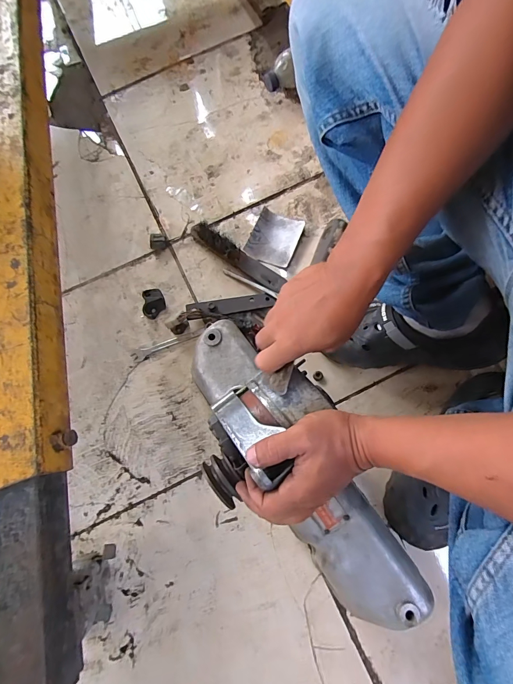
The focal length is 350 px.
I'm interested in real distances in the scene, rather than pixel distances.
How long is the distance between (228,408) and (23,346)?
0.931 feet

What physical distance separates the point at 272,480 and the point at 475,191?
310 mm

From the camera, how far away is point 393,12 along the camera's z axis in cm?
28.5

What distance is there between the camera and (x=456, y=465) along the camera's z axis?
237 mm

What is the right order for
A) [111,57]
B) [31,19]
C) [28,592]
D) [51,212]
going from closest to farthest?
[28,592] → [51,212] → [31,19] → [111,57]

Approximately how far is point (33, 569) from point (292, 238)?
608 mm

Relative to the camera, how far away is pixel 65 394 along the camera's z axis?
1.606 ft

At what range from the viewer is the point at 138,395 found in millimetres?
595

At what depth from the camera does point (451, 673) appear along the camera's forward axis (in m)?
0.474

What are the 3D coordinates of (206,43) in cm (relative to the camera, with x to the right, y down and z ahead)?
(-11.2, -67.2, 78.6)

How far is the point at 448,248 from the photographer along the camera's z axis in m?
0.399

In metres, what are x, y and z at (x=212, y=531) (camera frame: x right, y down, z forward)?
(-0.068, 0.294, 0.538)

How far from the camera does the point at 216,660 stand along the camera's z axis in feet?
1.623

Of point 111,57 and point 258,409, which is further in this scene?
point 111,57

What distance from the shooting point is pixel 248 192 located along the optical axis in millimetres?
691

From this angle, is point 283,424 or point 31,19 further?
point 31,19

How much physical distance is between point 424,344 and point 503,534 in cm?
29.3

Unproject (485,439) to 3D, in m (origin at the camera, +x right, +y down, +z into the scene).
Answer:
(0.152, 0.065, 0.231)

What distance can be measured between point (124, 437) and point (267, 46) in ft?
2.892

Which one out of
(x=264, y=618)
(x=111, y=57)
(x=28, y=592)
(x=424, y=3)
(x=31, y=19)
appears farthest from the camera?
(x=111, y=57)

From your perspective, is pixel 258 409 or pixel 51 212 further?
pixel 51 212

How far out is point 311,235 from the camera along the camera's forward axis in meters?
0.659
